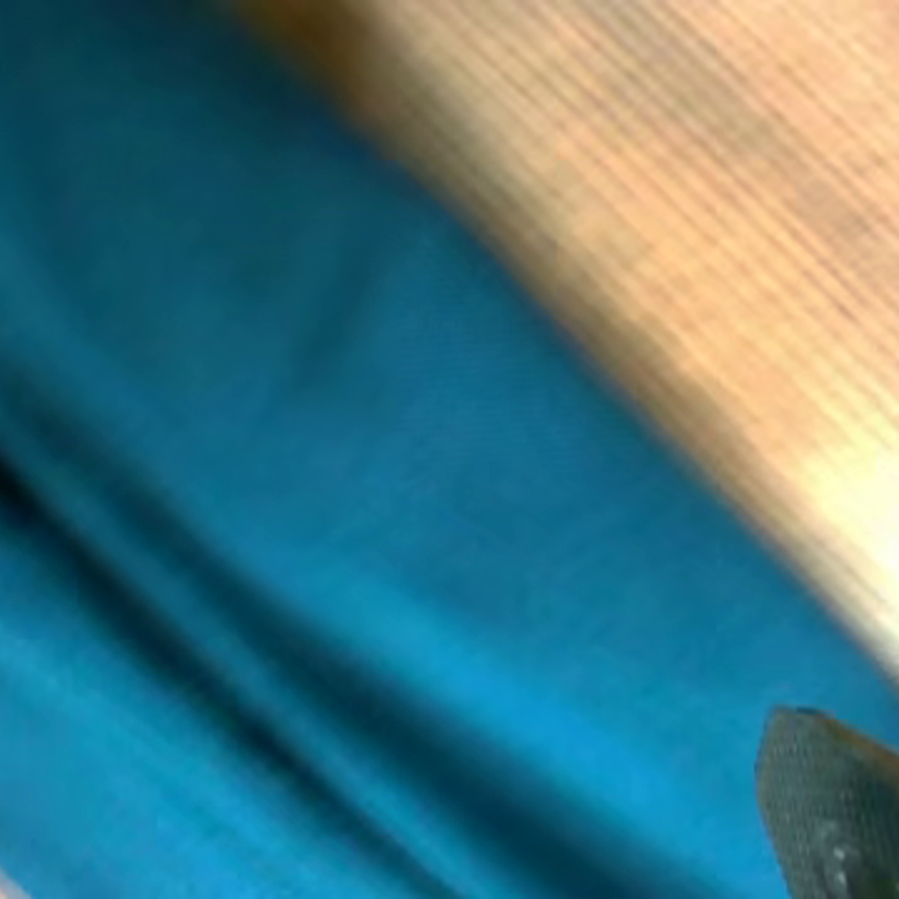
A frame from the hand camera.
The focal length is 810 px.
Do I correct left or right to get aligned with the blue fabric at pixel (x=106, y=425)?
Answer: left
Gripper-frame vertical error to the blue fabric (m)?
Answer: 0.017 up
